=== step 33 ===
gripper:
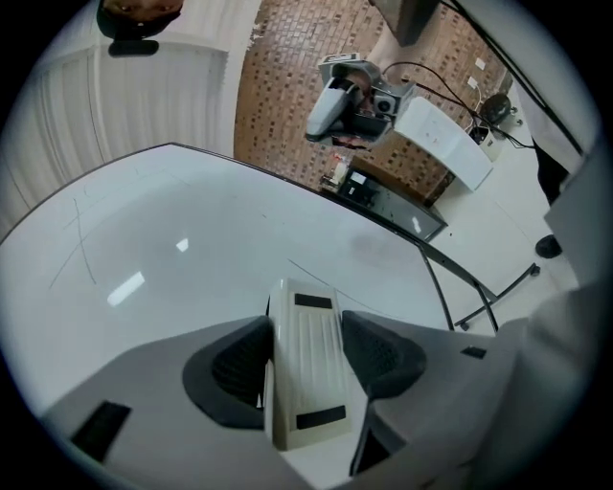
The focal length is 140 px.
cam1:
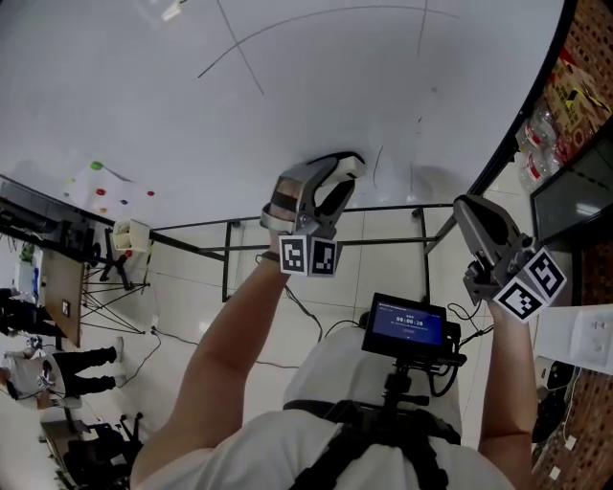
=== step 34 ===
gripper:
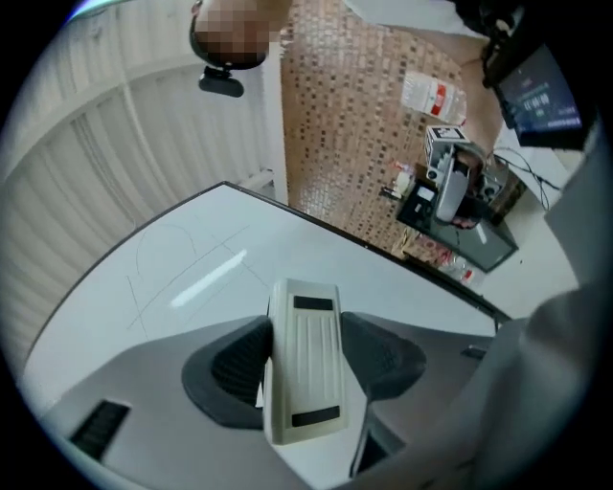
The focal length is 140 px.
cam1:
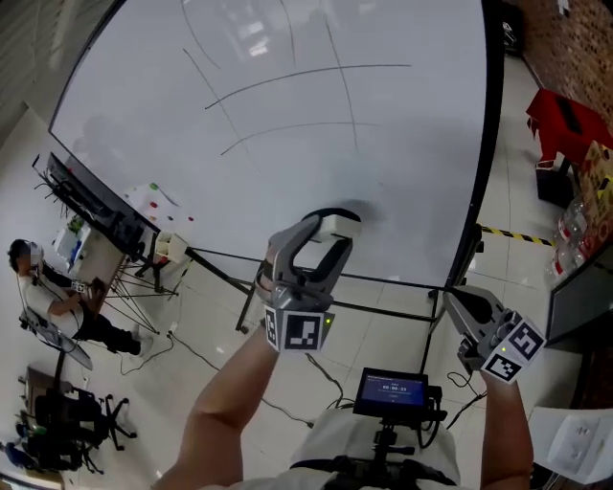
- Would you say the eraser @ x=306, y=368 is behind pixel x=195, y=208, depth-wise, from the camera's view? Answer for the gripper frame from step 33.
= No.
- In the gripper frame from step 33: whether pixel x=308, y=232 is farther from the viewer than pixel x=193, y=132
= No.
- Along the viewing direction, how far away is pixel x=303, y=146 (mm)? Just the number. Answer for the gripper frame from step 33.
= 1406
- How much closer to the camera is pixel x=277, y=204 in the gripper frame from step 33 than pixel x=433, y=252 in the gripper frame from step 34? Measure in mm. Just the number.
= 806
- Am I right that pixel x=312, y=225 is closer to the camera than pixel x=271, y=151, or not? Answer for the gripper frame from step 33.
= Yes.
